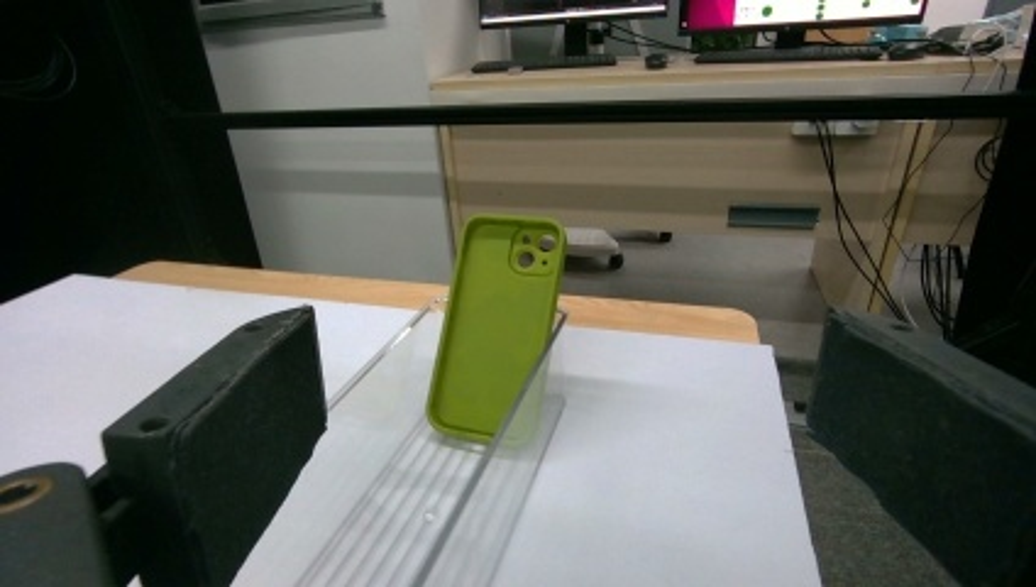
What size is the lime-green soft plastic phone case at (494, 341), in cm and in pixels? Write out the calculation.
Real size ≈ 15.3 cm
Edges: (475, 438), (519, 217)
Apparent size = √((519 − 475)² + (438 − 217)²) = 225 px
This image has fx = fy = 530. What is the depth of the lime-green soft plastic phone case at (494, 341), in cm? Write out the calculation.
Depth = focal length × real size ÷ apparent size = 530 × 15.3 ÷ 225 = 36.0 cm
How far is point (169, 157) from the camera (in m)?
1.441
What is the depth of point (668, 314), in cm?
52.5
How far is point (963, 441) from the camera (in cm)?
6.7
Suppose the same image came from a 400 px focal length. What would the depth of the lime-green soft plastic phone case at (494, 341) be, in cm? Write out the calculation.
Depth = focal length × real size ÷ apparent size = 400 × 15.3 ÷ 225 = 27.2 cm
